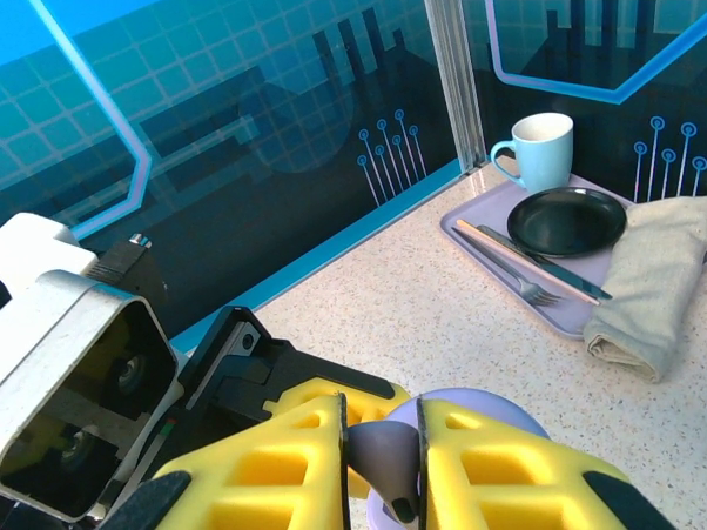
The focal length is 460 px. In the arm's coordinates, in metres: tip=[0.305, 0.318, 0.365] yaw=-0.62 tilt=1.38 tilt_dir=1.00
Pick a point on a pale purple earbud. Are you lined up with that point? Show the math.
Pale purple earbud: pixel (388, 465)
Going straight down, the gripper lands at: (384, 423)
Offset right in the picture ≈ 0.001 m
Offset up in the picture ≈ -0.010 m
Picture right, in the arm's axes = (cos(yaw), sin(yaw)) = (cos(-0.62), sin(-0.62)) = (0.814, -0.581)
Picture up, in the arm's axes = (-sin(yaw), cos(yaw)) = (0.581, 0.814)
Move = offset right · picture right + offset up · picture up = 0.001 · (0.814, -0.581) + (-0.010) · (0.581, 0.814) = (-0.005, -0.009) m
Goal = tip + move = (0.305, 0.318) + (-0.005, -0.009) = (0.300, 0.309) m
Distance to move = √((-0.005)² + (-0.009)²) = 0.010 m
Lined up (within 0.02 m)? 0.010 < 0.02, so yes
